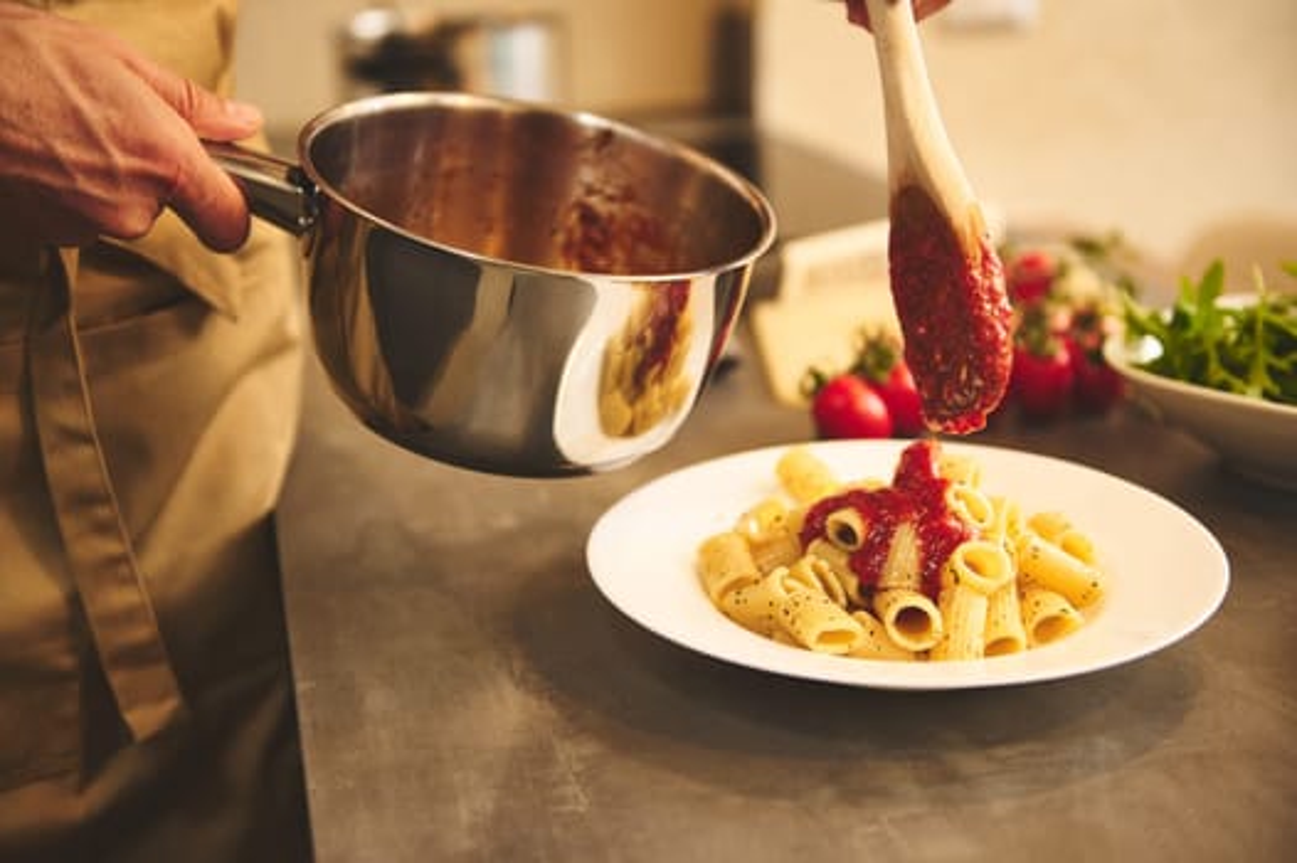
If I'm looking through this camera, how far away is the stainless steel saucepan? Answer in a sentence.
That's 82.1 centimetres.
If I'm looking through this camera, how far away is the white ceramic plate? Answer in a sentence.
That's 95.3 centimetres.
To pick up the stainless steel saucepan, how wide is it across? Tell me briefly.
Looks like 14.7 centimetres.
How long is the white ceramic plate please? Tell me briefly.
close to 26.5 centimetres
